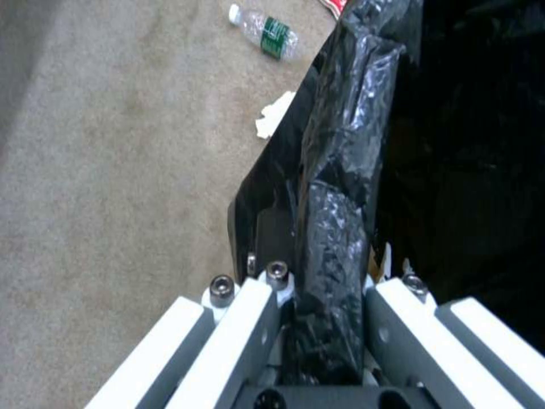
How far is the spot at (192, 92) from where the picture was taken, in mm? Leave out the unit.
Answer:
595
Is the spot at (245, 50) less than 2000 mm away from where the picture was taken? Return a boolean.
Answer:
true
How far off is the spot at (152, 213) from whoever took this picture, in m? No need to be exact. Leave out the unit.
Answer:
0.50
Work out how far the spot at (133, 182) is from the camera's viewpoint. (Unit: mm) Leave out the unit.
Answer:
506
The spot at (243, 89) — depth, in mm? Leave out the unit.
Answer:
632
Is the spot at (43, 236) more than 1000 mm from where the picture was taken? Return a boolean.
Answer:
false
